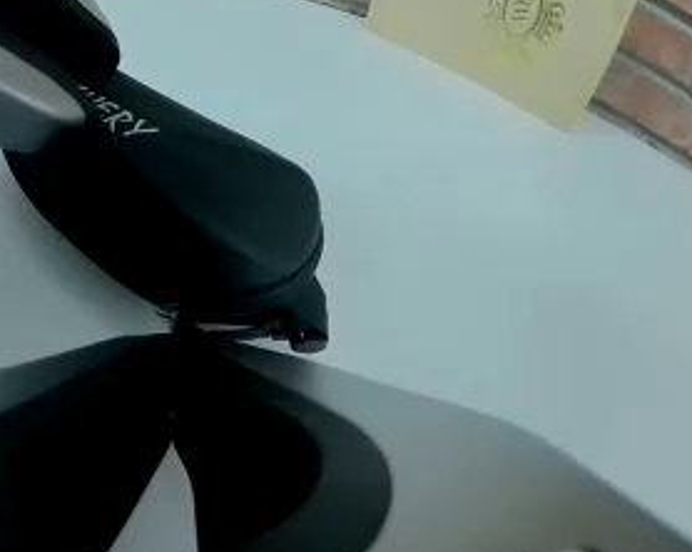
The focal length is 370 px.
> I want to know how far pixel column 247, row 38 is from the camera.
It's 29 centimetres away.
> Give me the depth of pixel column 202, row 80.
That's 23 centimetres.
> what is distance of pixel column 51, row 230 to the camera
About 13 centimetres from the camera.
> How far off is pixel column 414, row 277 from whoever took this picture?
Its depth is about 19 centimetres.
